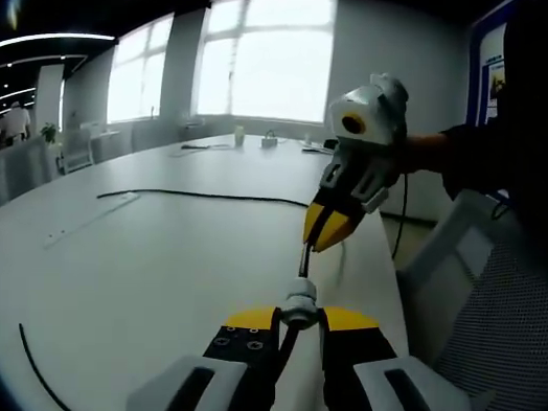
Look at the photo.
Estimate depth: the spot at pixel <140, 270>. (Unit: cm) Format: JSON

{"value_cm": 26.1}

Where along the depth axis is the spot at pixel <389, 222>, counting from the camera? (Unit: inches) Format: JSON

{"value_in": 87.6}

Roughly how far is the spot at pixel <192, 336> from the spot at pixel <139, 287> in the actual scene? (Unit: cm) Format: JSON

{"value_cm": 10.6}

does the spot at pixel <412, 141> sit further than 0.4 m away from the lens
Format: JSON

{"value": false}

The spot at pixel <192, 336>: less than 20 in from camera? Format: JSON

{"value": true}

